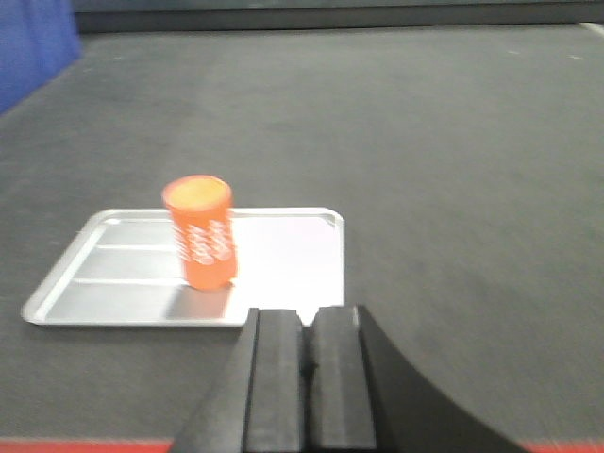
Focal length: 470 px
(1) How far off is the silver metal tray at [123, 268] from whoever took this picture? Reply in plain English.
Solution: In camera coordinates, the silver metal tray at [123, 268] has a depth of 40.3 cm.
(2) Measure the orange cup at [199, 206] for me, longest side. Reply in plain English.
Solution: Taking its longest dimension, the orange cup at [199, 206] measures about 9.1 cm.
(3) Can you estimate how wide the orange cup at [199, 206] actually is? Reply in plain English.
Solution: The physical width of the orange cup at [199, 206] comes out to 4.1 cm.
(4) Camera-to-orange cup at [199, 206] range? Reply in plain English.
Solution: The distance between the lens and the orange cup at [199, 206] is 33.7 cm.
